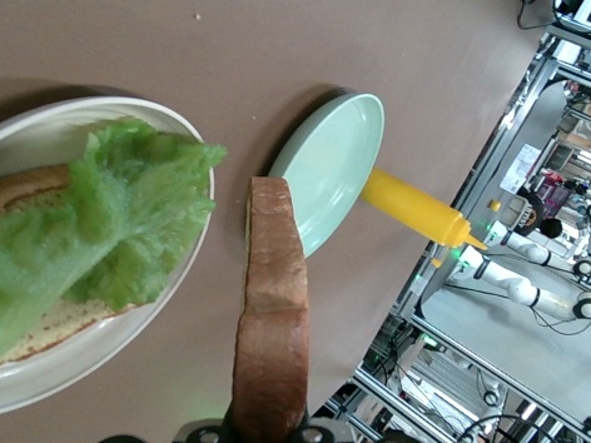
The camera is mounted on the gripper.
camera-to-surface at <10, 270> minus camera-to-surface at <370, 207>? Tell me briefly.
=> Around -54.5cm, I think.
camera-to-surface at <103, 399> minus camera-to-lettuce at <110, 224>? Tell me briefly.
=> Around 16.8cm, I think.
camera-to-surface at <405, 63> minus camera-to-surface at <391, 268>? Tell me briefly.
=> Around -62.7cm, I think.
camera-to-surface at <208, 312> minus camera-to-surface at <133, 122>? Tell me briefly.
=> Around 23.2cm, I think.
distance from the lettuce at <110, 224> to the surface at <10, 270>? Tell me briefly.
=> ~5.2cm
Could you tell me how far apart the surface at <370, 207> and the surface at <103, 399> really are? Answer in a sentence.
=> I get 47.5cm.
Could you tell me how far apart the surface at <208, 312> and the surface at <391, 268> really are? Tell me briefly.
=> Somewhere around 76.7cm.
